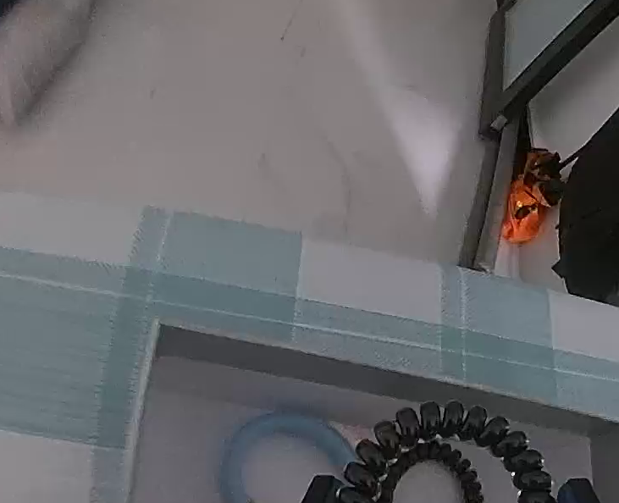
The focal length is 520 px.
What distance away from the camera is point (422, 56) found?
3.734 ft

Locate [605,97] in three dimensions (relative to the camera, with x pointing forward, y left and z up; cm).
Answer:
(75.1, -46.9, 28.3)

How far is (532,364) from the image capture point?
24.4 cm

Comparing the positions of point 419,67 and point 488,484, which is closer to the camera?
point 488,484

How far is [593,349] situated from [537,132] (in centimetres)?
77.2

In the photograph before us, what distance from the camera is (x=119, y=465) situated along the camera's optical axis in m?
0.168

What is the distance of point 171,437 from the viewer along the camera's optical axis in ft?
0.573

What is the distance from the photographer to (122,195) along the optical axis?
2.379ft

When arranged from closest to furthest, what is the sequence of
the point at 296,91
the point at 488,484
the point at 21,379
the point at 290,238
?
1. the point at 21,379
2. the point at 488,484
3. the point at 290,238
4. the point at 296,91

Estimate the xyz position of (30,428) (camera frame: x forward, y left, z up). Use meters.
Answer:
(0.164, 0.106, -0.056)

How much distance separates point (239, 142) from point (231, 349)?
2.382 feet

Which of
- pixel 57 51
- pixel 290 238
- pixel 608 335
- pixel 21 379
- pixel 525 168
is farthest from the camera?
pixel 525 168

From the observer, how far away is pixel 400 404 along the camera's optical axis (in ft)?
0.562

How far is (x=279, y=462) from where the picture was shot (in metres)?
0.181

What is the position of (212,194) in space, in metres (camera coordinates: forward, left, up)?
(0.771, 0.147, 0.088)

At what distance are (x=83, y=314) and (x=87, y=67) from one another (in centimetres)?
78.7

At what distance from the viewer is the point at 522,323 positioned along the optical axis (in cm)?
25.5

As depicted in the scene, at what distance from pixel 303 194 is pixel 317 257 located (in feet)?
1.946

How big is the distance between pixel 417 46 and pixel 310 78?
0.336 meters

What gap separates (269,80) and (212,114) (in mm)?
145

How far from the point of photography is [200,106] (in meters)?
0.852

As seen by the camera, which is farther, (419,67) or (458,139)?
(419,67)

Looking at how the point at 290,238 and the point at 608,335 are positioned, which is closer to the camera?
the point at 290,238
